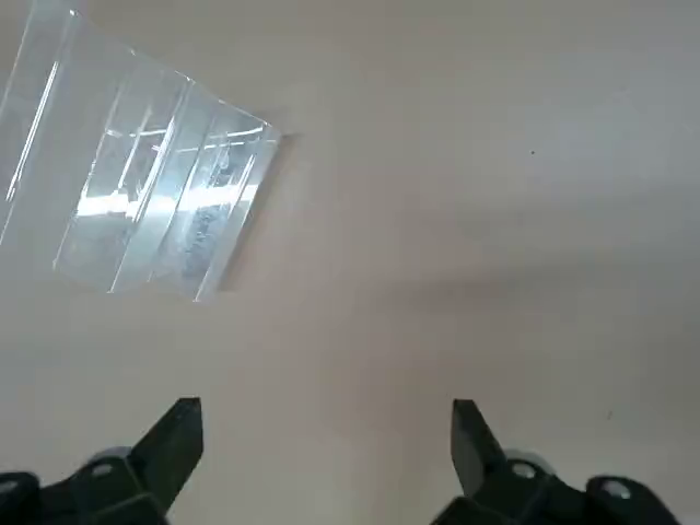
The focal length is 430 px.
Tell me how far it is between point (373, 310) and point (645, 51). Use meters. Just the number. 0.491
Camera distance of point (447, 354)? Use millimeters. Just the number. 605
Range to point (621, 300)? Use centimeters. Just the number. 59.1
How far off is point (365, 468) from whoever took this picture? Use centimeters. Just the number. 63.0
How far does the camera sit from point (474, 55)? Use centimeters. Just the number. 54.9
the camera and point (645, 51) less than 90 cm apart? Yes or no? yes
